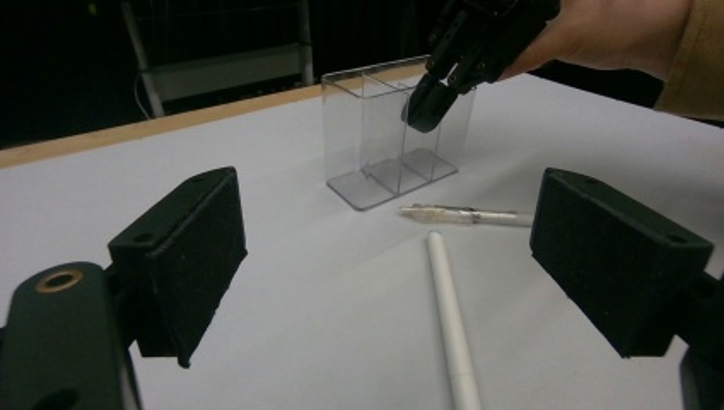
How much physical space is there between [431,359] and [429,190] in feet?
0.57

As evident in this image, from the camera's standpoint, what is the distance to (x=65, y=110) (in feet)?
5.16

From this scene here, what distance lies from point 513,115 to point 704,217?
0.796ft

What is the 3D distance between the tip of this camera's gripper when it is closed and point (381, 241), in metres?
0.18

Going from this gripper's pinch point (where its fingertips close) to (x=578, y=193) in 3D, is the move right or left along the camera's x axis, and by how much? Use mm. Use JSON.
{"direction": "right", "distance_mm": 41}

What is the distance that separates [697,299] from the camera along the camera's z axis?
6.6cm

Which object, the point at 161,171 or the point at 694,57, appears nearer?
the point at 694,57

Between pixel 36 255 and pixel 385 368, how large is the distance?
0.874 ft

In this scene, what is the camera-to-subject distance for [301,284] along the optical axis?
253 millimetres

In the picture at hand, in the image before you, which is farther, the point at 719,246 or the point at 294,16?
the point at 294,16

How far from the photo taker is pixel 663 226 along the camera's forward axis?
0.07m

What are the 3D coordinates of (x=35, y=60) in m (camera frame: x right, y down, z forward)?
(-1.263, -0.557, 1.426)

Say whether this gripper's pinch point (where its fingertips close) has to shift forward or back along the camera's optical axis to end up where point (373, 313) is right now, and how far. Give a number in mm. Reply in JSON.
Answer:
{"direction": "forward", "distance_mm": 122}

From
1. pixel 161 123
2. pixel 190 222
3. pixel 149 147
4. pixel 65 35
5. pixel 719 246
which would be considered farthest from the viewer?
pixel 65 35

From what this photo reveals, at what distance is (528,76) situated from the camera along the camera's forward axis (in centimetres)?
64.2

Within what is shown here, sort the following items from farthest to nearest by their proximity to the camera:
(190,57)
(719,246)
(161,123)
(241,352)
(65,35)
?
(190,57) > (65,35) > (161,123) > (719,246) > (241,352)

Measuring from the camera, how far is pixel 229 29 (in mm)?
1846

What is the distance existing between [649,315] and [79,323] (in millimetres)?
99

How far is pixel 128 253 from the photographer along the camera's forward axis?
0.206 ft

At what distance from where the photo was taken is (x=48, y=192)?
1.109 ft

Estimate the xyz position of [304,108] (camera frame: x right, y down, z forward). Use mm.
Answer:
(-77, -132, 510)

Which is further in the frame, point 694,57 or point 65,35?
point 65,35

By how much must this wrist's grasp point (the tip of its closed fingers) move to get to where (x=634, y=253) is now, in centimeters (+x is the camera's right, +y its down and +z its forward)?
(4.4, 0.3, -3.9)

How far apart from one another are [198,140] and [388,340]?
1.078 ft

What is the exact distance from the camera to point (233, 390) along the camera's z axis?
192 millimetres

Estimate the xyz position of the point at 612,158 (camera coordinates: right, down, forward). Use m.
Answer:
(0.278, -0.051, 0.405)

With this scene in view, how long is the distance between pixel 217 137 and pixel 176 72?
1.47 metres
